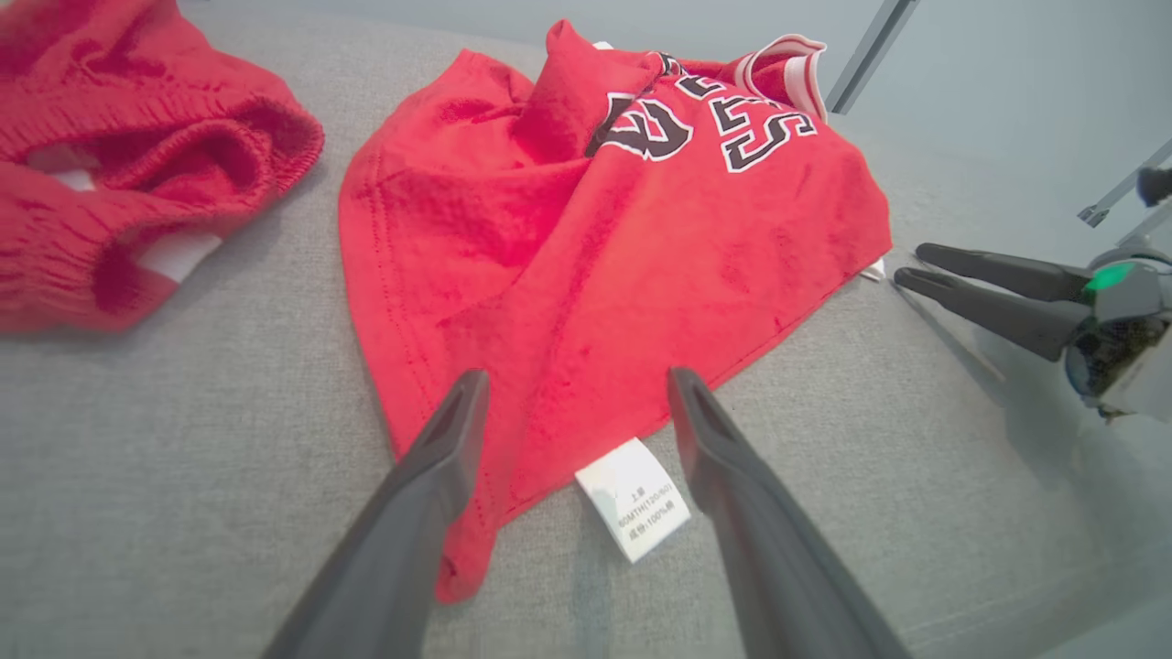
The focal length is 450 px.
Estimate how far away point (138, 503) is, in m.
0.11
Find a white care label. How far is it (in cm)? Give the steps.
Position in the image: (628, 486)
Edges: (607, 454), (662, 539)
Size in the image = sqrt((662 - 607)**2 + (539 - 454)**2) = 101 px
Physical size ~ 3.1 cm
Distance from the camera = focal length * physical size / size in the image = 450 * 3.1 / 101 = 13.8 cm
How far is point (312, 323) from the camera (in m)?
0.15
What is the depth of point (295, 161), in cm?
17.7
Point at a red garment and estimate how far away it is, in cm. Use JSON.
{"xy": [571, 271], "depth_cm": 18.3}
